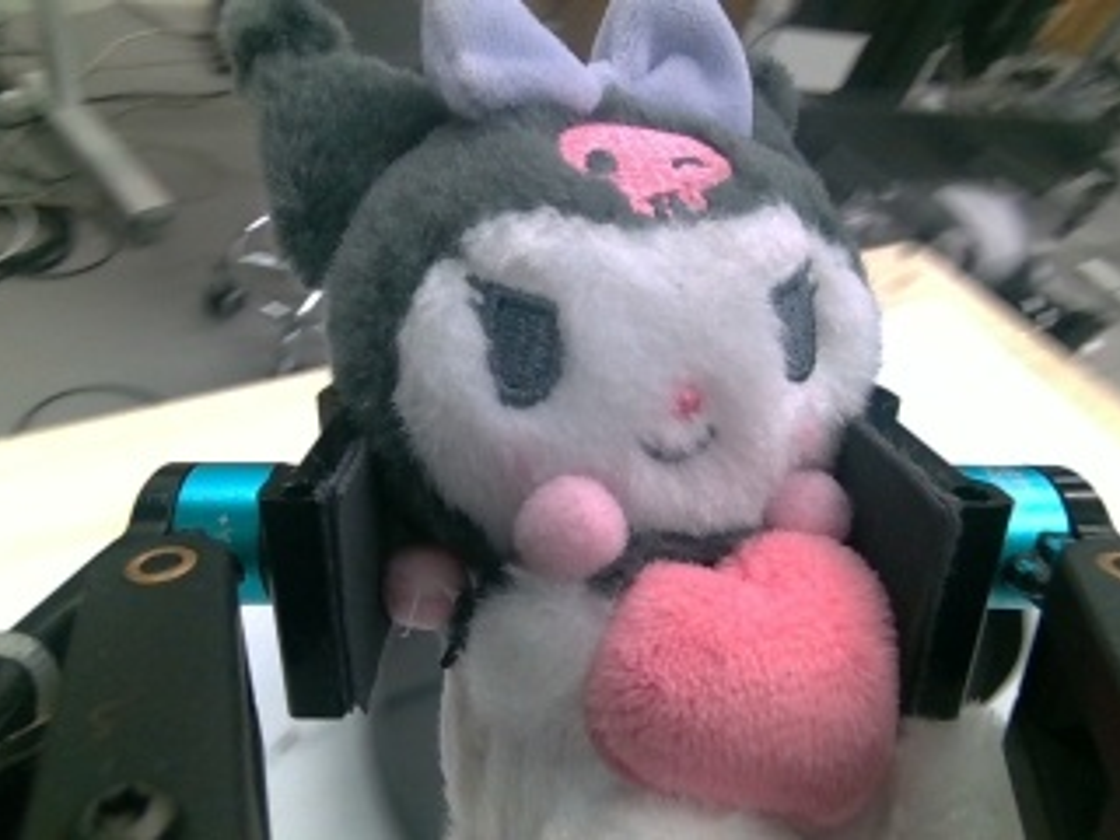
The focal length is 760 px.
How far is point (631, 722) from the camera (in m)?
0.07
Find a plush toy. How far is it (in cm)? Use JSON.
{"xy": [554, 218], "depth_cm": 7.7}
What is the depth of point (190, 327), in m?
1.22
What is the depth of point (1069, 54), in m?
3.50
